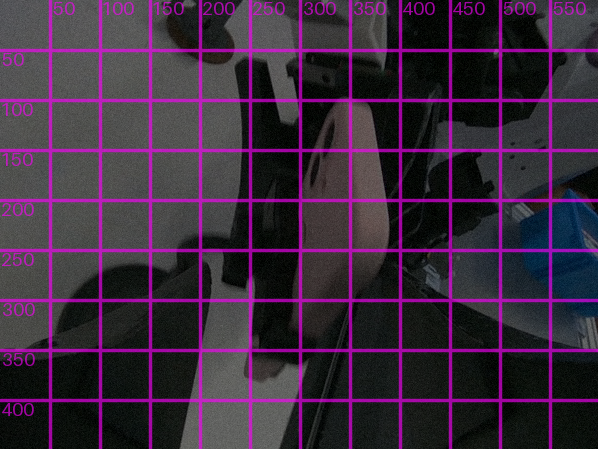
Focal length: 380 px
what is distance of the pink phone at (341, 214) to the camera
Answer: 12.0 centimetres.
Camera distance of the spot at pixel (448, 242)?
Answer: The spot at pixel (448, 242) sits about 62.3 centimetres away.
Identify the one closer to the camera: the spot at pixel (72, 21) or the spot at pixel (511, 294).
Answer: Going with the spot at pixel (72, 21).
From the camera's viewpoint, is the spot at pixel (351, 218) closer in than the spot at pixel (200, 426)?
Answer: Yes
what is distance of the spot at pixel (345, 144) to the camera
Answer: 13.2 centimetres, roughly.
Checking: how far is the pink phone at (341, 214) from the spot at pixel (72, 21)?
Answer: roughly 44.7 centimetres
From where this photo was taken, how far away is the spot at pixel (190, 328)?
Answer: It's roughly 12.4 centimetres from the lens.
